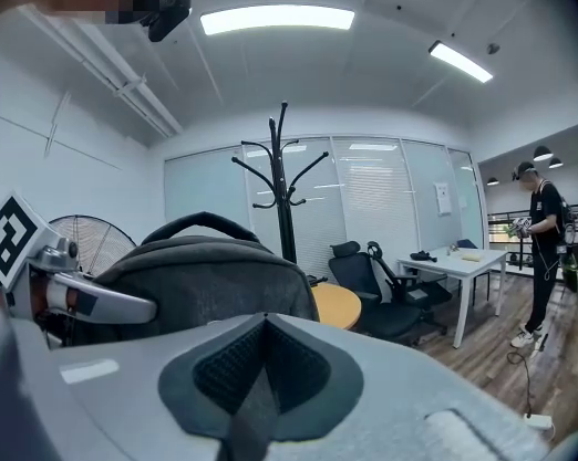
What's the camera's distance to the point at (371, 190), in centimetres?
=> Close to 193.1cm.
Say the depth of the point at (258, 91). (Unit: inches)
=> The depth is 72.0in.
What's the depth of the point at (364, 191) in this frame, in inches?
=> 75.6in.
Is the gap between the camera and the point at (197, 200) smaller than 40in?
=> nope
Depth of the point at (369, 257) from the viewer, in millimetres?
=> It's 1739mm away.
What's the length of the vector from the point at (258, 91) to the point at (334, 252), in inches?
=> Estimated: 88.0in.
